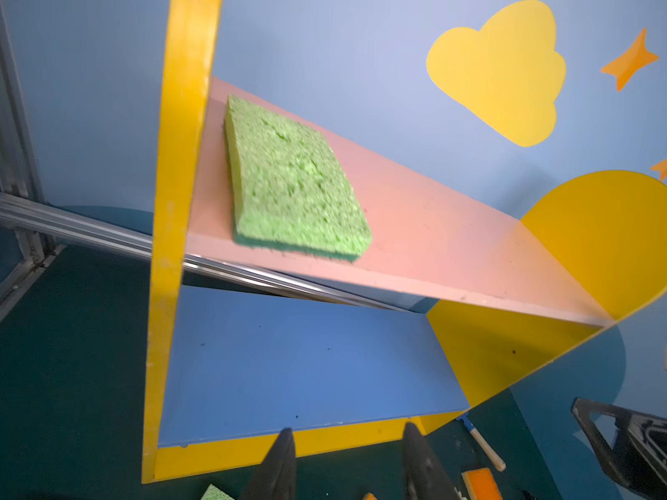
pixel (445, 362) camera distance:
539 mm
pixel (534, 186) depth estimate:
526 mm
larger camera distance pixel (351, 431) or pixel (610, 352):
pixel (610, 352)
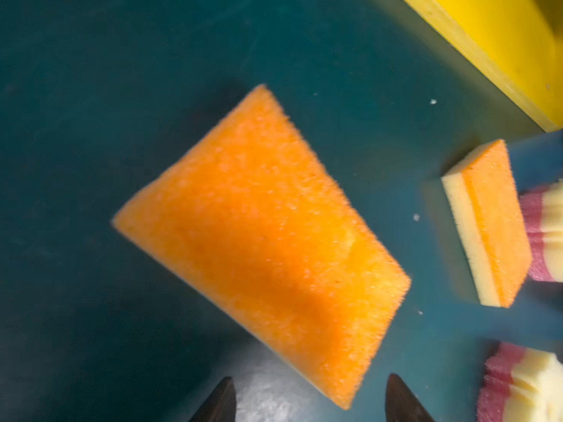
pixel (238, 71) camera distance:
125 mm
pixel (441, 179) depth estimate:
191 mm
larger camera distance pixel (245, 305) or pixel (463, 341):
pixel (463, 341)
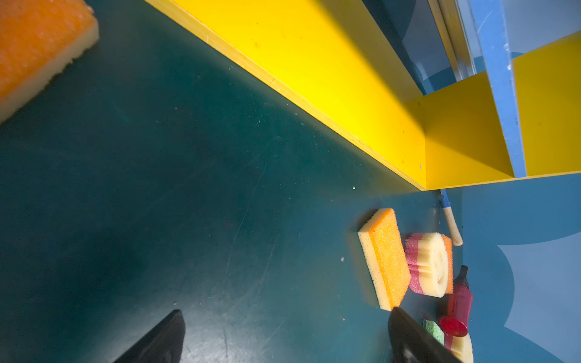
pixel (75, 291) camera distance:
100 mm
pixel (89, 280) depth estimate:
103 mm
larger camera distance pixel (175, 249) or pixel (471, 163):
pixel (471, 163)
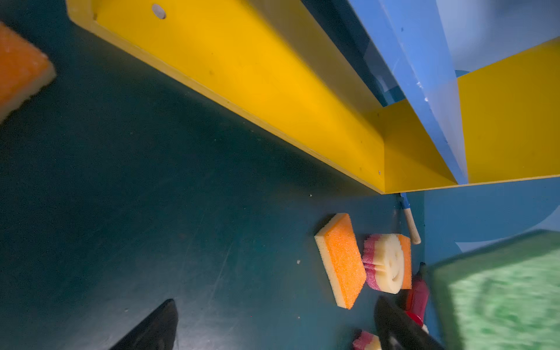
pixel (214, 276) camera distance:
178 mm
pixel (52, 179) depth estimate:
117 mm
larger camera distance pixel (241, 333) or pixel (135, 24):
pixel (241, 333)
